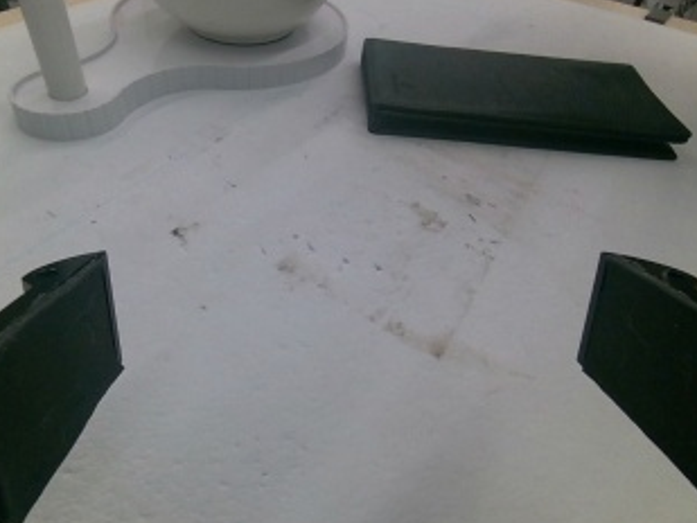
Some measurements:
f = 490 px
Question: In this image, is the base plate at 165,80 over 50cm away from the camera? (yes/no)
Answer: No

Question: In this image, is the case at 515,100 over 20cm away from the camera? (yes/no)
Answer: Yes

Question: In this image, is point 330,492 over 20cm away from the camera? (yes/no)
Answer: No

Question: In this image, is point 641,418 over 20cm away from the camera? (yes/no)
Answer: No

Question: In this image, is point 436,456 over 23cm away from the camera? (yes/no)
Answer: No

Question: In this image, is point 619,260 over 20cm away from the camera? (yes/no)
Answer: No

Question: Compute the depth of point 576,217 in camera coordinates. Measure in centimeters.
Answer: 25.7

